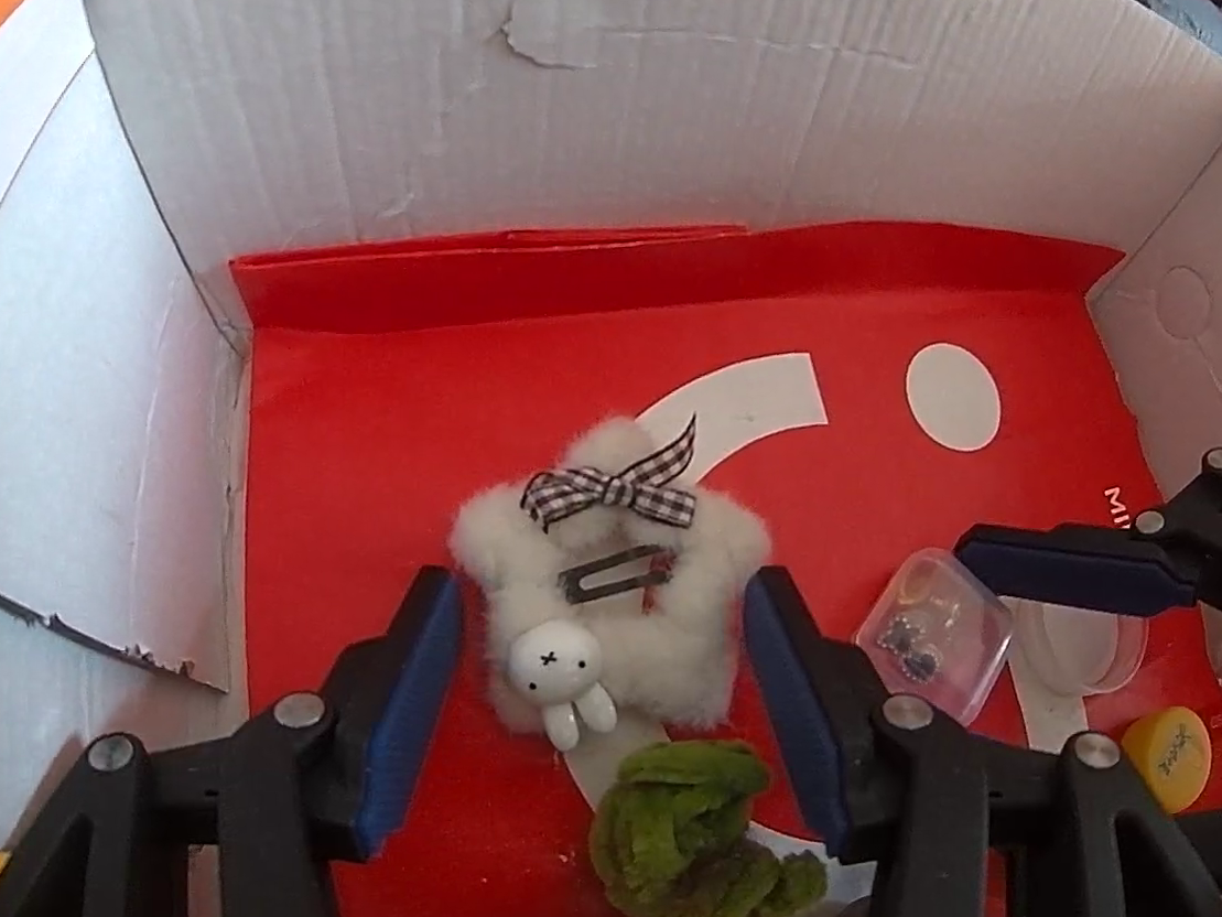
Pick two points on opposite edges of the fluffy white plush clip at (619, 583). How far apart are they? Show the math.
Physical size ≈ 5.4 cm
Opposite edges: (488, 619), (768, 544)
Size in pixels = √((768 − 488)² + (619 − 544)²) = 290 px
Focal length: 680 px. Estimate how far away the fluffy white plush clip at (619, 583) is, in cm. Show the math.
Distance = focal length × physical size ÷ size in pixels = 680 × 5.4 ÷ 290 = 12.7 cm
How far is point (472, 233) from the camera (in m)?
0.13
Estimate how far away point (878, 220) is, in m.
0.15
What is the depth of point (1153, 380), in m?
0.17
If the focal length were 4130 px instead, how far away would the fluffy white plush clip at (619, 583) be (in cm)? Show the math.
Distance = focal length × physical size ÷ size in pixels = 4130 × 5.4 ÷ 290 = 76.9 cm
